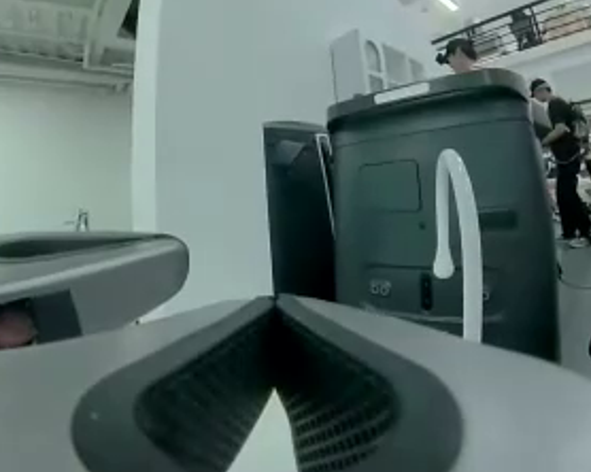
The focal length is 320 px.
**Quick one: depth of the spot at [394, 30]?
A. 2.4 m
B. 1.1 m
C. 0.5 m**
A. 2.4 m

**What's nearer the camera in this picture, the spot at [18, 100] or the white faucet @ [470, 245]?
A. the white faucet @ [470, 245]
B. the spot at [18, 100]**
A. the white faucet @ [470, 245]

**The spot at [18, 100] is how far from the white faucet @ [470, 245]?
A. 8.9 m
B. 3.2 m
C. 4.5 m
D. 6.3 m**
C. 4.5 m

